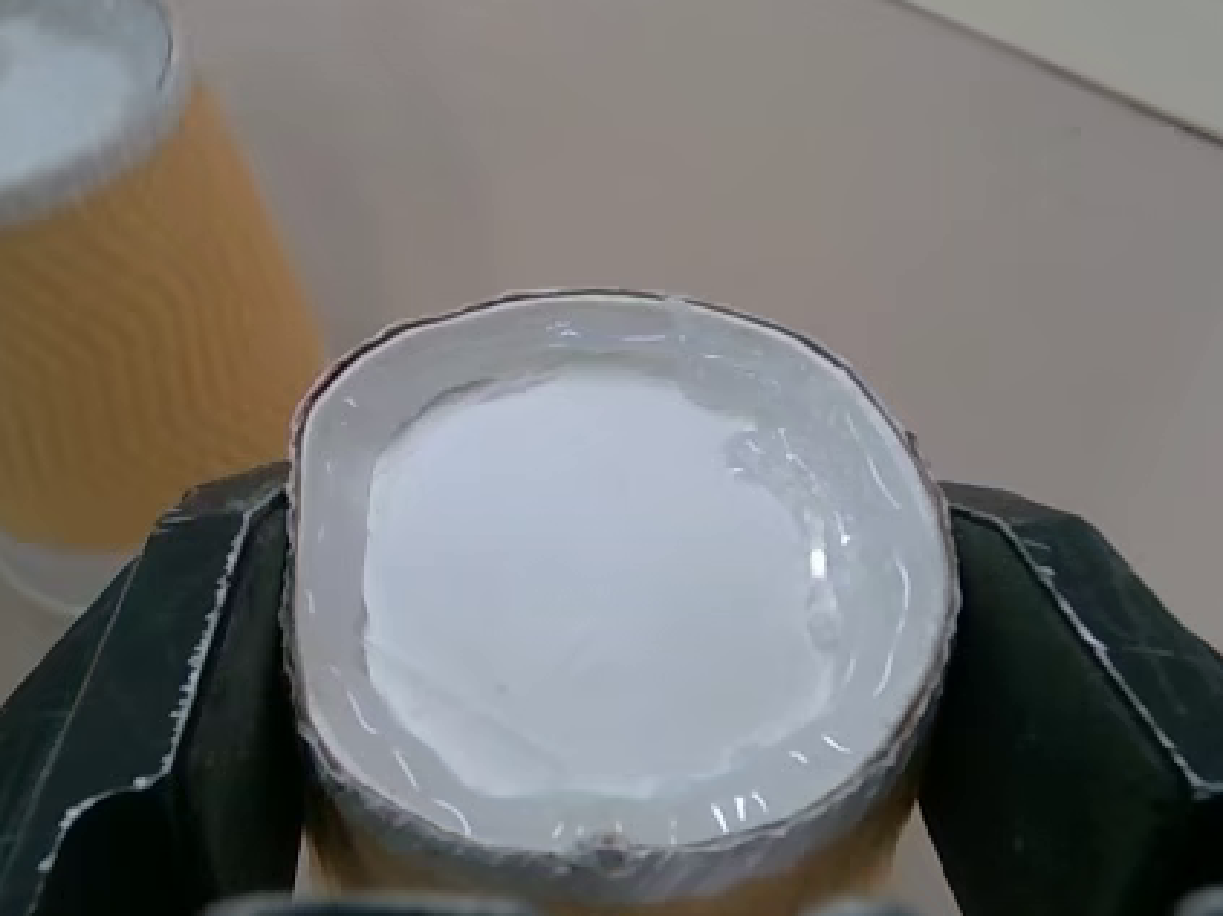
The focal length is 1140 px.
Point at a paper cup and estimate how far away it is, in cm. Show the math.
Pixel: (625, 573)
Edges: (289, 636), (945, 646)
Size in the image = sqrt((945 - 289)^2 + (646 - 636)^2) = 656 px
Real size: about 4.5 cm
Depth = focal length * real size / size in the image = 1140 * 4.5 / 656 = 7.8 cm
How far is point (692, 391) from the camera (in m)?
0.096
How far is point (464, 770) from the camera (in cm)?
7.3
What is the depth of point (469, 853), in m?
0.068
